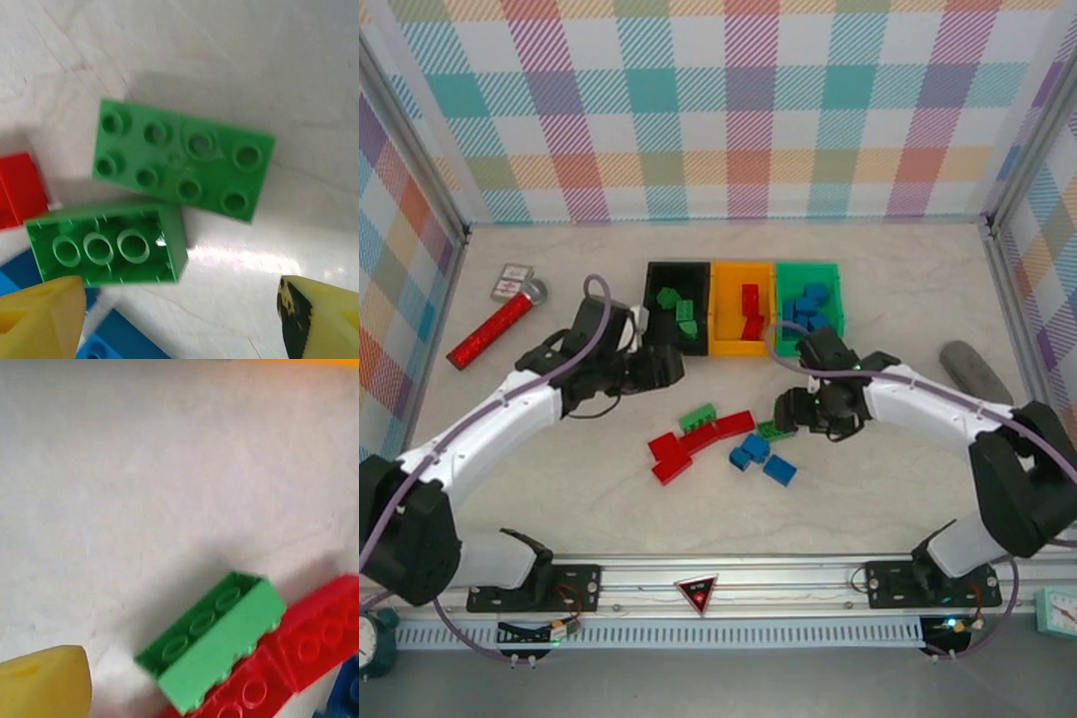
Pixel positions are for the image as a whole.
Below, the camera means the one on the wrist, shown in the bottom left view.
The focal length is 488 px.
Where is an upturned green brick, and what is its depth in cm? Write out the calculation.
Position in the image: (212, 639)
Endpoints: (159, 688), (273, 584)
Apparent span = sqrt((273 - 159)^2 + (688 - 584)^2) = 154 px
True span: about 6.4 cm
Distance from the camera = focal length * true span / apparent span = 488 * 6.4 / 154 = 20.3 cm
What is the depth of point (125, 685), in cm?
21.3
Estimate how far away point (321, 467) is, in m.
0.271
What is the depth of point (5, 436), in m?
0.195
